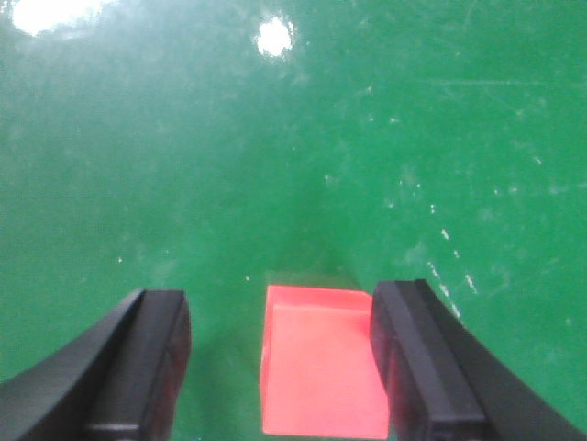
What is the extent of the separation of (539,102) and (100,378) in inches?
6.84

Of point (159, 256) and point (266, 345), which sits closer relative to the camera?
point (266, 345)

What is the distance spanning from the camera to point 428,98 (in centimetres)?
17.0

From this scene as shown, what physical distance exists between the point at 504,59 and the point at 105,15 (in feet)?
0.487

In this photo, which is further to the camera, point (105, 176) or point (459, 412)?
point (105, 176)

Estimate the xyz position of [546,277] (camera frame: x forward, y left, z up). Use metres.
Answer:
(0.172, -0.099, -0.029)

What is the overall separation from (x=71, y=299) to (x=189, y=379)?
0.050 m

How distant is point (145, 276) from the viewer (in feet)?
0.527

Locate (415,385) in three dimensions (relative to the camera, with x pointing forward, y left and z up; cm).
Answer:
(8.9, -2.6, -3.6)

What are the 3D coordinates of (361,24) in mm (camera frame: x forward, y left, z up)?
(170, -30, 66)

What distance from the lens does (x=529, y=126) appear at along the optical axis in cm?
17.3

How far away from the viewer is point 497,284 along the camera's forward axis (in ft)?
0.559

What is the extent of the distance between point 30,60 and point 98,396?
0.128m

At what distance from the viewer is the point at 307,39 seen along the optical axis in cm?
16.8

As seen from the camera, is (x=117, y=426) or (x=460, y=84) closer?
(x=117, y=426)

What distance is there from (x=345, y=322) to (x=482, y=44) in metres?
0.119

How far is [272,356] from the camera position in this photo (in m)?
0.125

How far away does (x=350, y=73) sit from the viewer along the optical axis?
0.554 feet

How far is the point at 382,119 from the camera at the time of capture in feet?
0.554

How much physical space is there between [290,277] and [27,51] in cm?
12.2

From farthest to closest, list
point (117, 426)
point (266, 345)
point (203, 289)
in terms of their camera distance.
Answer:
point (203, 289) → point (266, 345) → point (117, 426)

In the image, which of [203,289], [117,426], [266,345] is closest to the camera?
[117,426]

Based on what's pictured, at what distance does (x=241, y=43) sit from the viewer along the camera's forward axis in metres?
0.165
